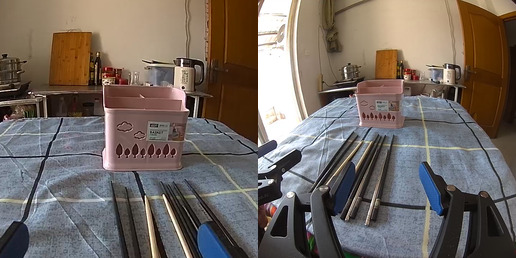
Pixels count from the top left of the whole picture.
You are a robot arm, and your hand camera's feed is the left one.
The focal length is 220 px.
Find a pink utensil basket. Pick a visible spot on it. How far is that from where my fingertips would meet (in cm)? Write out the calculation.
Where the fingertips would meet: pixel (111, 219), depth ~ 13.1 cm
Pink utensil basket: pixel (144, 134), depth ~ 36.2 cm
Forward = object depth - fingertip depth = 36.2 - 13.1 = 23.1 cm
Right of the fingertips ~ 5.4 cm
Down from the fingertips ~ -8.0 cm
Total distance = sqrt(forward**2 + right**2 + down**2) = sqrt(23.1**2 + 5.4**2 + (-8.0)**2) = 25.0 cm
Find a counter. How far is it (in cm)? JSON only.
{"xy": [71, 89], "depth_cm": 131.9}
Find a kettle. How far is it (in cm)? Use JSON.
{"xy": [188, 73], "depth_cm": 127.6}
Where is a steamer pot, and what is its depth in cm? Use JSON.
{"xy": [5, 70], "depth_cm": 125.2}
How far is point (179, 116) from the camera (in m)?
0.35
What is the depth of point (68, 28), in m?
1.47
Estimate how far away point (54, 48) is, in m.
1.50
